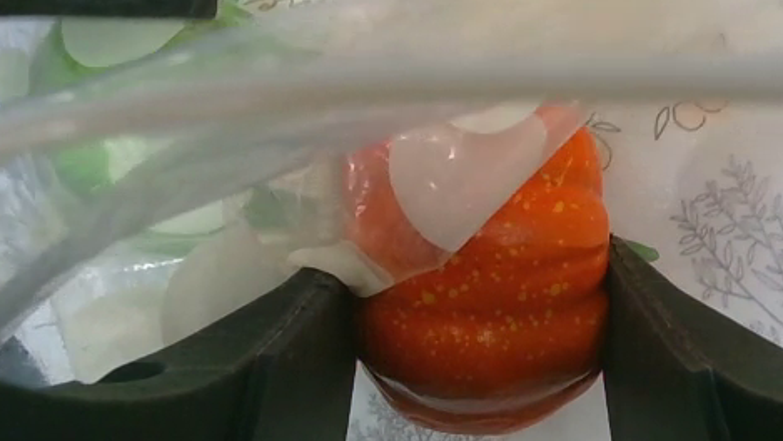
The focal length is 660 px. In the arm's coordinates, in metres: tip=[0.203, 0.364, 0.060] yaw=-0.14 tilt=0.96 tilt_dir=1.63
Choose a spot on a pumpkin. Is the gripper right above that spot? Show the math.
Pumpkin: at (479, 343)
Where the gripper would land: (483, 252)
Gap right in the picture ≈ 0.009 m
Gap up in the picture ≈ -0.015 m
Picture right, in the arm's axes = (cos(yaw), sin(yaw)) = (cos(-0.14), sin(-0.14)) = (0.990, -0.140)
Picture up, in the arm's axes = (-sin(yaw), cos(yaw)) = (0.140, 0.990)
Move = gap right × picture right + gap up × picture up = 0.009 × (0.990, -0.140) + (-0.015) × (0.140, 0.990) = (0.007, -0.016) m
Goal = tip + move = (0.203, 0.364) + (0.007, -0.016) = (0.210, 0.348) m
Length of the move = √(0.007² + (-0.016)²) = 0.017 m
Lined up (within 0.02 m)? 0.017 < 0.02, so yes
